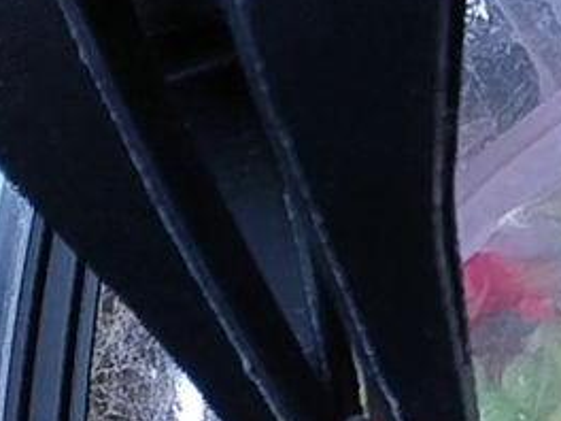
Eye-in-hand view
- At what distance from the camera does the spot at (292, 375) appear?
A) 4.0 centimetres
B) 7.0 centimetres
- B)
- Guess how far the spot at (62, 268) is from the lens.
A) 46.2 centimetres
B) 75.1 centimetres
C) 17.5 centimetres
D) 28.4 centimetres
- A)
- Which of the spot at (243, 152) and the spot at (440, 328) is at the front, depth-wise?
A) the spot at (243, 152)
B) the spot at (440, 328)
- B)
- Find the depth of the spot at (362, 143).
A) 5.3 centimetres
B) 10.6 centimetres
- A)
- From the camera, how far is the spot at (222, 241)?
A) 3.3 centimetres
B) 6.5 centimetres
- B)
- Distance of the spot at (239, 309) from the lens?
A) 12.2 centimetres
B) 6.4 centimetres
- B)
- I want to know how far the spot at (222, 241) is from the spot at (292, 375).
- 1.6 centimetres
